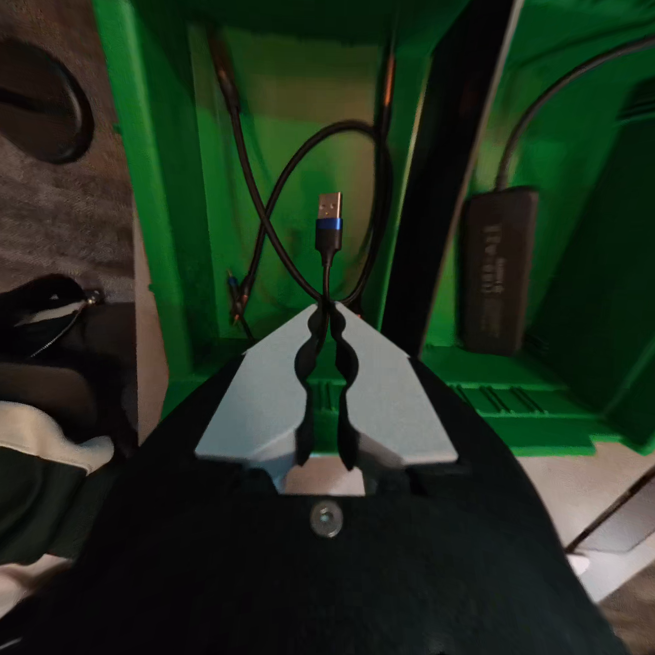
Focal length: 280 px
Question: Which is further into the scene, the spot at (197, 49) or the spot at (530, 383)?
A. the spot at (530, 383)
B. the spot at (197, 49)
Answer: A.

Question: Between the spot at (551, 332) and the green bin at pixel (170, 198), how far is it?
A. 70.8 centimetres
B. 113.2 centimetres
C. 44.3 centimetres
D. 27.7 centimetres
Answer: D.

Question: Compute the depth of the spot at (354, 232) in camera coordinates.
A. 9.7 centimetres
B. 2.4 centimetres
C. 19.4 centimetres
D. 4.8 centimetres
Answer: C.

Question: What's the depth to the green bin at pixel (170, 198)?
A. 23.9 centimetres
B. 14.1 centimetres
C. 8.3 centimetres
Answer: B.

